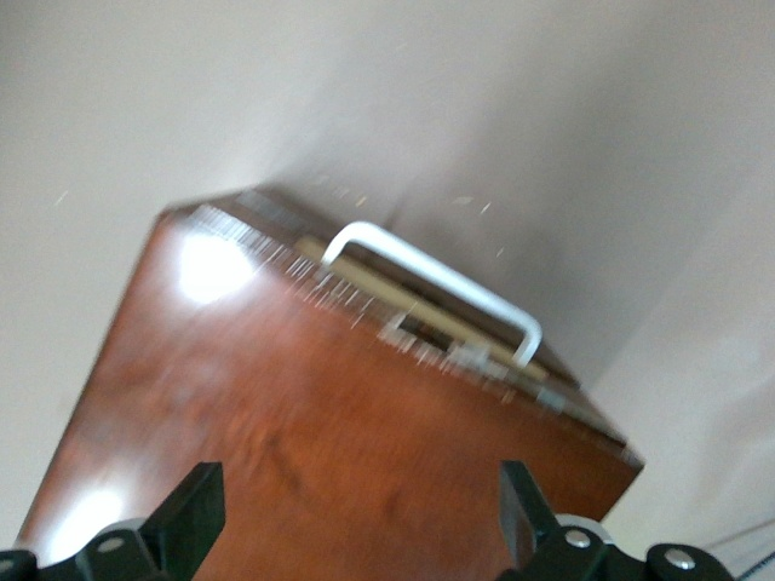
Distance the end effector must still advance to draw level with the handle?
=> 15.7 centimeters in the pointing direction.
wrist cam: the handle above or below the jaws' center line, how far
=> A correction of 8.9 centimeters up.
